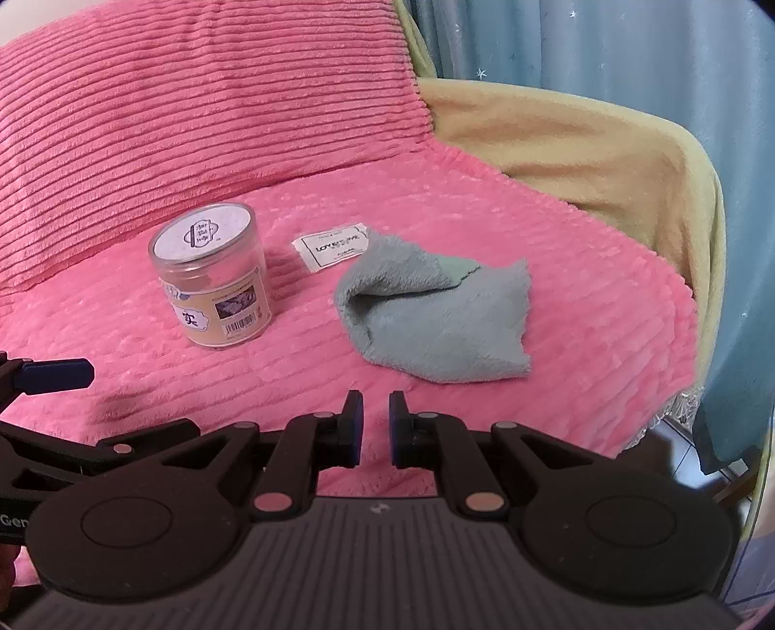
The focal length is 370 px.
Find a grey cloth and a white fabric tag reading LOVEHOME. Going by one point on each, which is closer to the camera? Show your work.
Grey cloth: at (434, 318), depth ~ 24.5 cm
White fabric tag reading LOVEHOME: at (321, 250), depth ~ 36.3 cm
Compare the depths: 24.5 < 36.3
Closer: grey cloth
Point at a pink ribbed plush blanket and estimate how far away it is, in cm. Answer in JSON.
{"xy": [609, 339], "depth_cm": 25.6}
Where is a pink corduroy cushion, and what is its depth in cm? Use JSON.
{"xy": [138, 112], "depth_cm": 37.9}
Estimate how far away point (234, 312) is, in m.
0.252
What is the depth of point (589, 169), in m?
0.401
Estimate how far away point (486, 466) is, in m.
0.069
